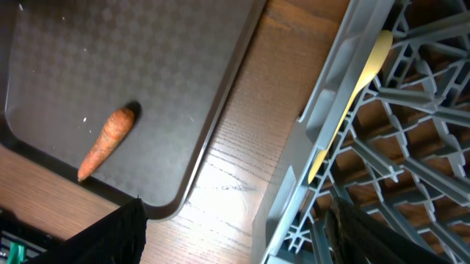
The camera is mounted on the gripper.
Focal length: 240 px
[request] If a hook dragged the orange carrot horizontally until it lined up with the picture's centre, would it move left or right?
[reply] right
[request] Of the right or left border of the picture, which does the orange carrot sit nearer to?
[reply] left
